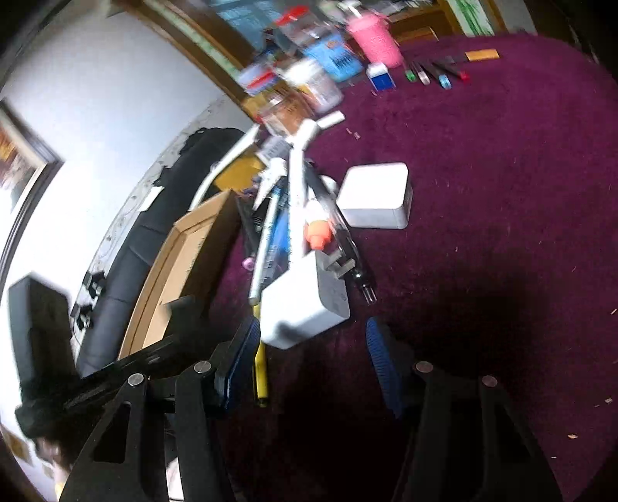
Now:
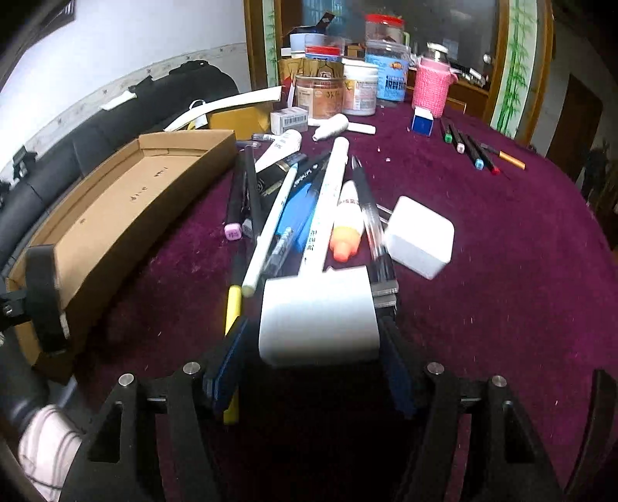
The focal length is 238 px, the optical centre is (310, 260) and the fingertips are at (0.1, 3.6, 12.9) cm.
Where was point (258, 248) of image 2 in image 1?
[256, 271]
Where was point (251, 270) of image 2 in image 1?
[254, 286]
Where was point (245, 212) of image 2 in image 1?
[251, 247]
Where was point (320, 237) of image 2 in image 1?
[295, 241]
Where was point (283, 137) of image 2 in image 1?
[269, 170]
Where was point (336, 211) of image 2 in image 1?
[305, 212]
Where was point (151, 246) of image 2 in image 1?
[206, 299]
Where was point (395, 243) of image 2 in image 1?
[352, 214]
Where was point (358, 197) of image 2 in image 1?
[314, 193]
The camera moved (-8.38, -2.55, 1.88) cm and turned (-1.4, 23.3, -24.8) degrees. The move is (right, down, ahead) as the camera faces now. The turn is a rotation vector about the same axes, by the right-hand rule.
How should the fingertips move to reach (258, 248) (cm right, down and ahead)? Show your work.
Same point in image 1: (256, 271)
Lens distortion: small
Without the rotation = (256, 271) rotated by (1.4, -23.3, 24.8) degrees = (142, 215)
Shift in x = 142 - 258 = -116 px
Pixels from centre = 142 - 310 = -168 px
Depth = (focal length × move right - pixels from centre × move ahead) / shift = (238 × (-8.38) - (-168) × 1.88) / (-116) = (-1994.44 - (-315.84)) / (-116) = -1678.6 / (-116) = 14.5 cm
Right of the camera = (x - centre x) × depth / focal length = (258 - 310) × 14.5 / 238 = -3.2 cm
Down from the camera = (y - centre y) × depth / focal length = (248 - 260) × 14.5 / 238 = -0.7 cm
Offset = (right, down, depth) - fingertips = (-3.2, -0.7, 14.5) - (0.1, 3.6, 12.9) = (-3.3, -4.3, 1.6) cm
Is that point where the fingertips would close? no
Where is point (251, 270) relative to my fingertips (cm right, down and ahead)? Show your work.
Same point in image 1: (254, 286)
Lens distortion: small
Without the rotation = (254, 286) rotated by (1.4, -23.3, 24.8) degrees = (131, 230)
Shift in x = 131 - 251 = -120 px
Pixels from centre = 131 - 310 = -179 px
Depth = (focal length × move right - pixels from centre × move ahead) / shift = (238 × (-8.38) - (-179) × 1.88) / (-120) = (-1994.44 - (-336.52)) / (-120) = -1657.92 / (-120) = 13.8 cm
Right of the camera = (x - centre x) × depth / focal length = (251 - 310) × 13.8 / 238 = -3.4 cm
Down from the camera = (y - centre y) × depth / focal length = (270 - 260) × 13.8 / 238 = 0.6 cm
Offset = (right, down, depth) - fingertips = (-3.4, 0.6, 13.8) - (0.1, 3.6, 12.9) = (-3.5, -3.0, 0.9) cm
Is that point where the fingertips would close? no
